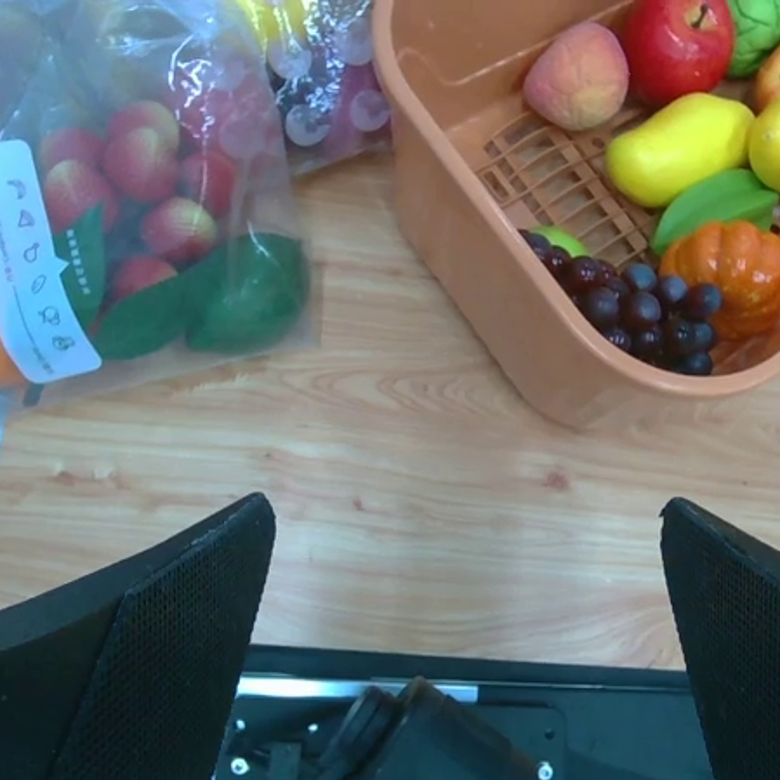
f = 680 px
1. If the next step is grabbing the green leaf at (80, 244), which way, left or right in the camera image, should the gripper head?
Left
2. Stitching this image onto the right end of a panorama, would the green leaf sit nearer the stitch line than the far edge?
Yes
